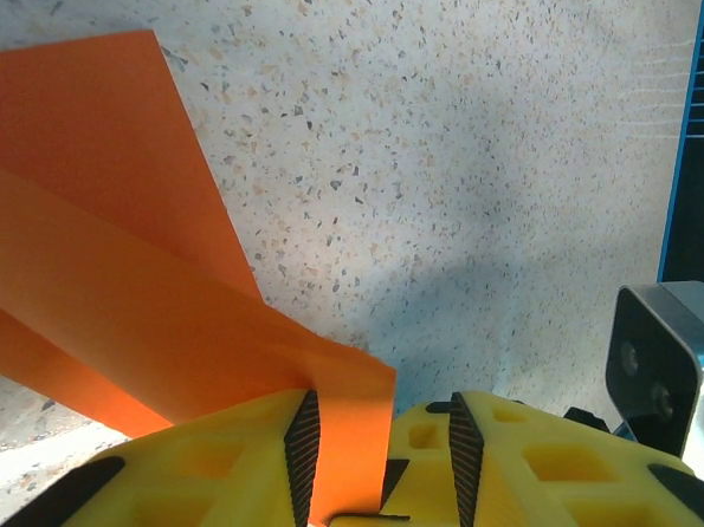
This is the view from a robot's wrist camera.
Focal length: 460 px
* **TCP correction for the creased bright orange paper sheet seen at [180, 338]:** left 4 cm, then up 1 cm
